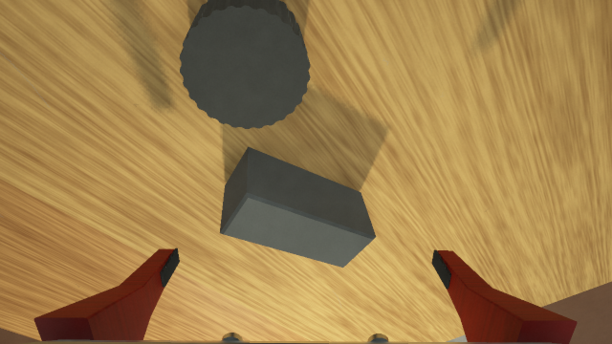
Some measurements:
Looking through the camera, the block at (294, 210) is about 137 mm away.
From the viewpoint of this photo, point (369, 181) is 175 mm away.
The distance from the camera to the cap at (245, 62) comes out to 102 mm.
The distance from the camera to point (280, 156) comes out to 158 mm.
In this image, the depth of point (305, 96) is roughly 140 mm.
